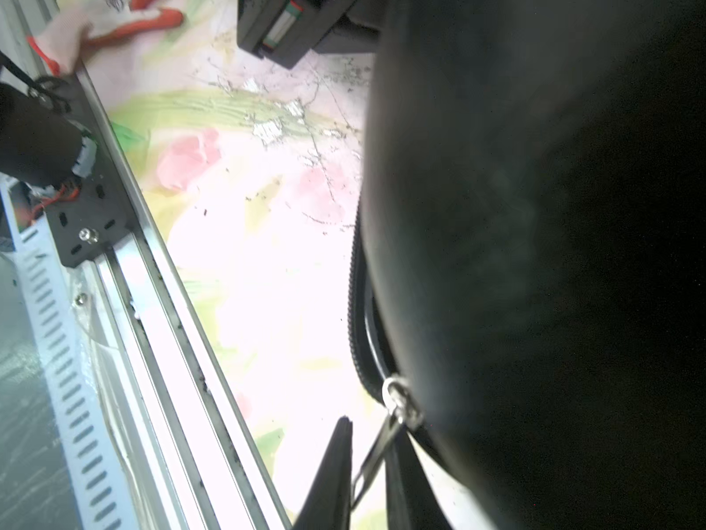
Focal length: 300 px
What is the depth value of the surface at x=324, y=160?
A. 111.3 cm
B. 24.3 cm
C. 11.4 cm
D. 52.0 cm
B.
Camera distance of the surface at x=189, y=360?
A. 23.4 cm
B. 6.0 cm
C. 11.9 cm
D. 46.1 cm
A.
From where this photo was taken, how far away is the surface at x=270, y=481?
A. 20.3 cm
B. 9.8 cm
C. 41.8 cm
A.
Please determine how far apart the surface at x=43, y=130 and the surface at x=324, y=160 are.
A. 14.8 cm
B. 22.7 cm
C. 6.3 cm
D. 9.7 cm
B.
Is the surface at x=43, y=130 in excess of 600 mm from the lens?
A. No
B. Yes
A.
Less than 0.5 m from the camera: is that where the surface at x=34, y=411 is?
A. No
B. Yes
B.
